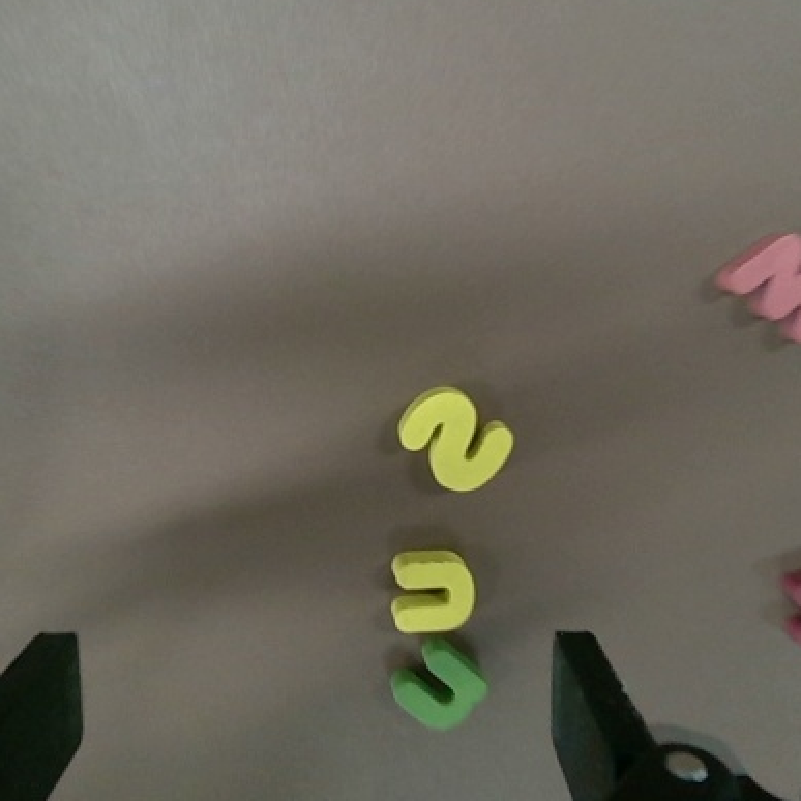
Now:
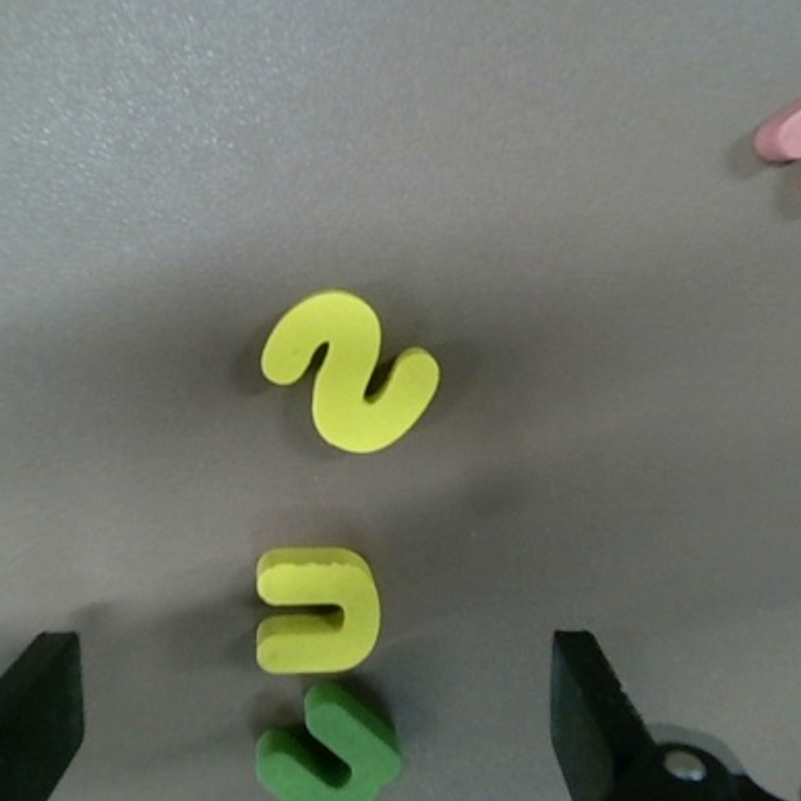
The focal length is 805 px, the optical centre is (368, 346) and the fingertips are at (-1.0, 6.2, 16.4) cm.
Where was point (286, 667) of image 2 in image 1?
[414, 628]
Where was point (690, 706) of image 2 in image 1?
[676, 650]
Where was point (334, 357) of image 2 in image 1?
[446, 431]
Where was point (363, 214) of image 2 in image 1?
[461, 338]
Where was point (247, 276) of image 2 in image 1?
[387, 379]
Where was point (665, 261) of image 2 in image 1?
[657, 359]
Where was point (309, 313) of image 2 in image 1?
[430, 405]
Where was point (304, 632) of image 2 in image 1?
[424, 606]
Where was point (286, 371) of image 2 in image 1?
[415, 442]
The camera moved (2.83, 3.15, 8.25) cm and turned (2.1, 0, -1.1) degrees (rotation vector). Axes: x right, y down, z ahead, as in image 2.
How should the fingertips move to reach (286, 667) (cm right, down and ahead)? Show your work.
Same point in image 1: (414, 628)
Lens distortion: small
Without the rotation = (414, 628) rotated by (-2.1, 0, 1.1) degrees = (409, 662)
Parallax in x = 409 - 286 = 123 px
Pixels from centre = 409 - 368 = 41 px
Depth = (focal length · move right - pixels from centre · move ahead) / parallax = (805 · 2.83 - 41 · 8.25) / 123 = (2278.15 - 338.25) / 123 = 1939.9 / 123 = 15.8 cm
Right of the camera = (x - centre x) · depth / focal length = (286 - 368) · 15.8 / 805 = -1.6 cm
Down from the camera = (y - centre y) · depth / focal length = (667 - 346) · 15.8 / 805 = 6.3 cm
From the fingertips = (right, down, depth) - fingertips = (-1.6, 6.3, 15.8) - (-1.0, 6.2, 16.4) = (-0.6, 0.1, -0.6) cm
Would closing now pinch that exact spot? yes
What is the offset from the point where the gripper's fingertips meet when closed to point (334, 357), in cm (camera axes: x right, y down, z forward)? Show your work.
Same point in image 1: (446, 431)
Lens distortion: small
Without the rotation = (446, 431) rotated by (-2.1, 0, 1.1) degrees = (444, 462)
Parallax in x = 444 - 334 = 110 px
Pixels from centre = 444 - 368 = 76 px
Depth = (focal length · move right - pixels from centre · move ahead) / parallax = (805 · 2.83 - 76 · 8.25) / 110 = (2278.15 - 627) / 110 = 1651.15 / 110 = 15.0 cm
Right of the camera = (x - centre x) · depth / focal length = (334 - 368) · 15.0 / 805 = -0.6 cm
Down from the camera = (y - centre y) · depth / focal length = (357 - 346) · 15.0 / 805 = 0.2 cm
From the fingertips = (right, down, depth) - fingertips = (-0.6, 0.2, 15.0) - (-1.0, 6.2, 16.4) = (0.4, -6.0, -1.4) cm
Would closing now pinch that exact spot? no
